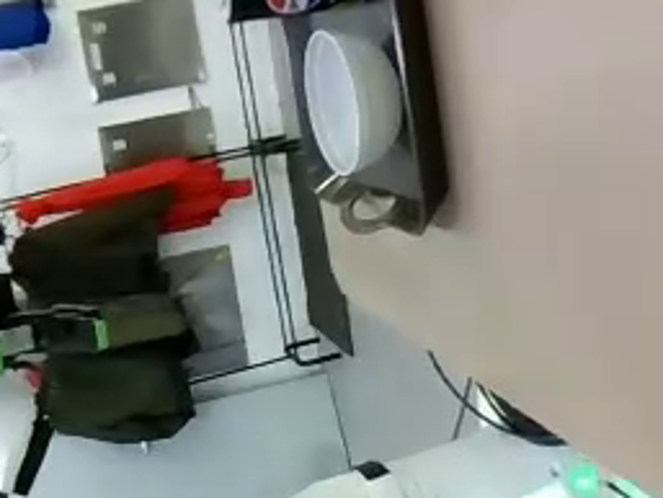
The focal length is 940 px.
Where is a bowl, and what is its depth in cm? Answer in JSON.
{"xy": [352, 83], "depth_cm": 64.9}
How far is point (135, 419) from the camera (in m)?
4.28
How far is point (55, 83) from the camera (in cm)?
360.1
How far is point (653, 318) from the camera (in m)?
0.46
